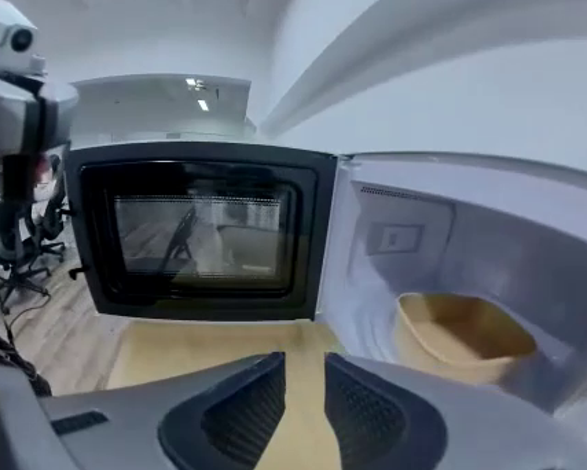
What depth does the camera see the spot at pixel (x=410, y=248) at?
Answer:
The camera is 35.4 cm from the spot at pixel (x=410, y=248).
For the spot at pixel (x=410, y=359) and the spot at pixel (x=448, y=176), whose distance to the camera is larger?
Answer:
The spot at pixel (x=410, y=359) is further away.
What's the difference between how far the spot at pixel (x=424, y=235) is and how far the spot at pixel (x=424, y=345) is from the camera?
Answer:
About 20.1 cm.
